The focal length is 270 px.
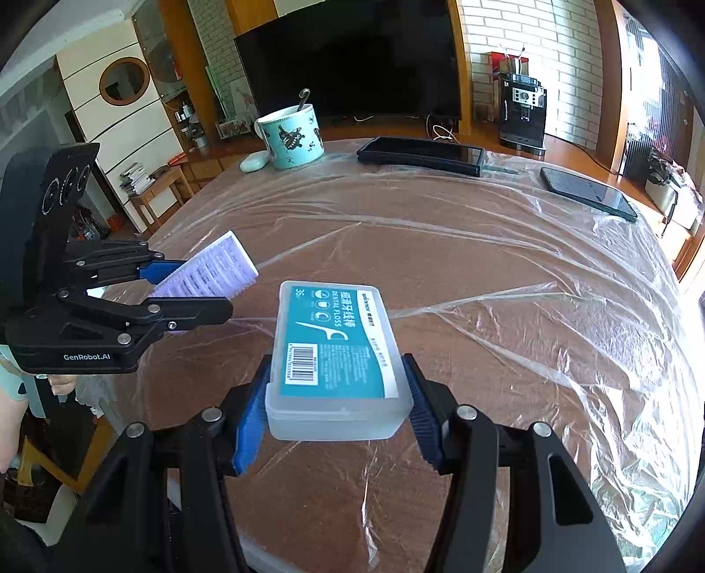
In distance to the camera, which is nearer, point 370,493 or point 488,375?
point 370,493

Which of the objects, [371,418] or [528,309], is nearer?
[371,418]

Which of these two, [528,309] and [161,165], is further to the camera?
[161,165]

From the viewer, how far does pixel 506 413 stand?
0.11 meters

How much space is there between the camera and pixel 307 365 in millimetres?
99

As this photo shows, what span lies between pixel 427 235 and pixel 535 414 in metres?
0.16

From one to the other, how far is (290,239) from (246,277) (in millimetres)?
97

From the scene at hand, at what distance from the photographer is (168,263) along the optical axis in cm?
16.1

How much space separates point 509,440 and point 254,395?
0.09 meters

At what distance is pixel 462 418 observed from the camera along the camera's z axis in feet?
0.23

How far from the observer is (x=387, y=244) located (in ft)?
0.69

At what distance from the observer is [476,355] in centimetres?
13.9

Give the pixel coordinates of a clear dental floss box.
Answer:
(335, 353)

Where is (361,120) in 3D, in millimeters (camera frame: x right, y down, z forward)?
(131, -1032, 1342)

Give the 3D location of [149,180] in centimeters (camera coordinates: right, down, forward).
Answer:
(-165.9, -101.9, 179.0)

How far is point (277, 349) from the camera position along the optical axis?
10.5cm

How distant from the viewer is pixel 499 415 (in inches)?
4.50

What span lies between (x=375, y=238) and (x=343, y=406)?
160 millimetres
